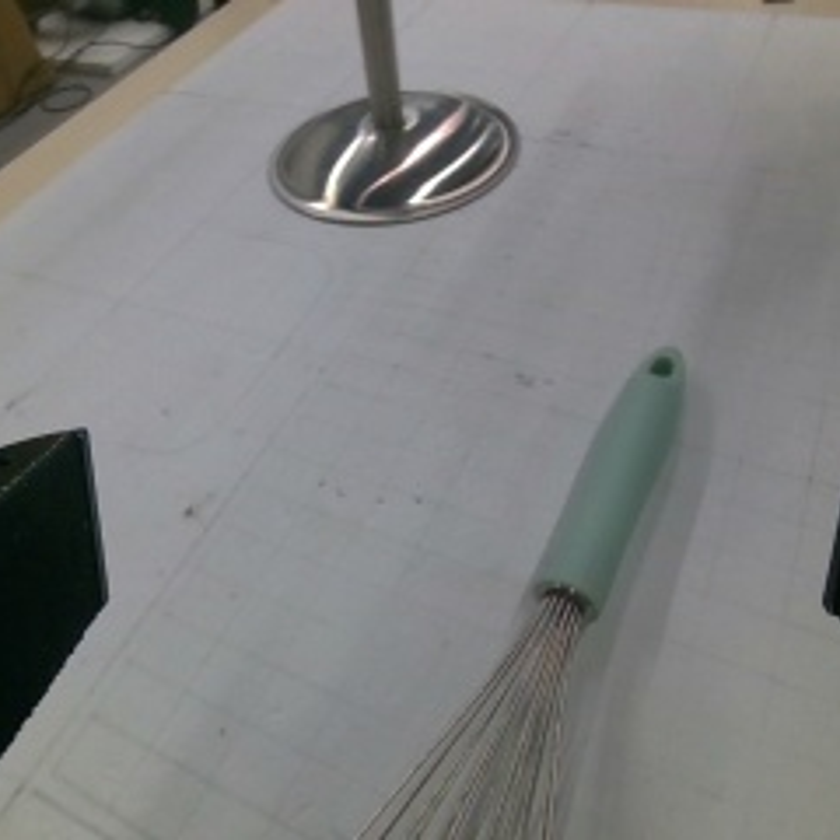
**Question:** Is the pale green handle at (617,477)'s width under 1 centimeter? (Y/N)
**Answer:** N

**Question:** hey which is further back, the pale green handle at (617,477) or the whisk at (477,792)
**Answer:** The pale green handle

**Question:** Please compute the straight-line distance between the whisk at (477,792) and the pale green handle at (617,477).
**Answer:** 11.0 centimeters

